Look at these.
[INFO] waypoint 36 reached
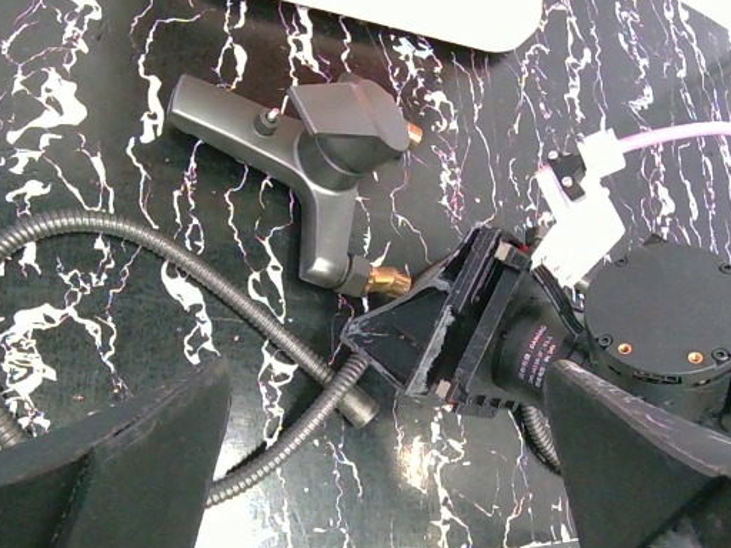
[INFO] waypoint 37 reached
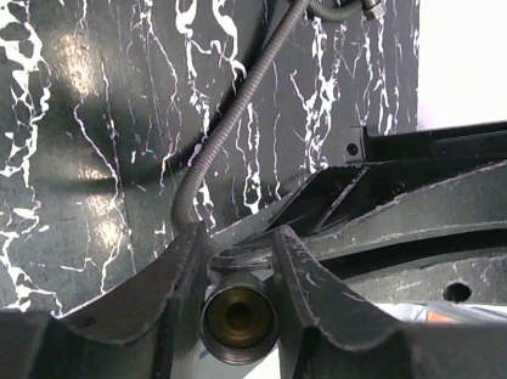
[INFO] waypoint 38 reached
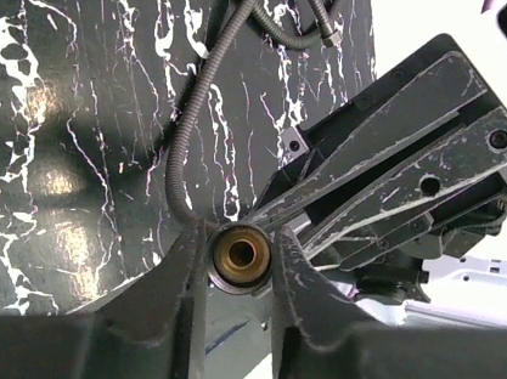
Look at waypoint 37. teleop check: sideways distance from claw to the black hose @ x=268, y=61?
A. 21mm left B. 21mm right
B. 21mm right

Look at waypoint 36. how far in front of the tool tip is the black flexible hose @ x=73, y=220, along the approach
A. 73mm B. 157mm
B. 157mm

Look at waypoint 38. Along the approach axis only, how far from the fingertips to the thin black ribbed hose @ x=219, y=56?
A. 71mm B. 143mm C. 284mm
C. 284mm

